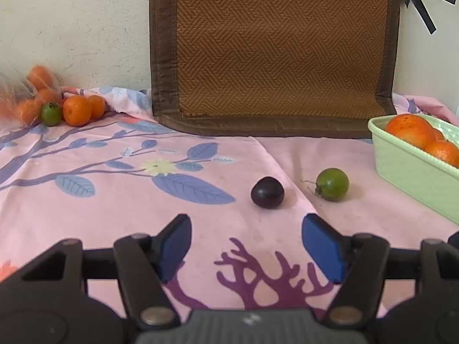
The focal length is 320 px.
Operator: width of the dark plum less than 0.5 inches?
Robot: no
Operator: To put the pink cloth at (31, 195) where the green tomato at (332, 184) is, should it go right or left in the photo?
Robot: right
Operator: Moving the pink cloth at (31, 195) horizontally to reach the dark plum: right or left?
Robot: right
